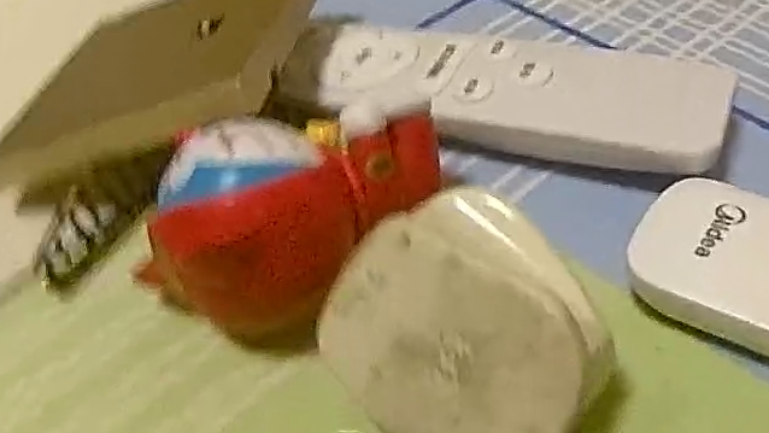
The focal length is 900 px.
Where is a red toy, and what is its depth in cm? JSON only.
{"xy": [259, 214], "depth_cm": 17.0}
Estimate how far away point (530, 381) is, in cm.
15.2
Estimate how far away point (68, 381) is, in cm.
19.1
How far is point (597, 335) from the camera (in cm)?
15.5
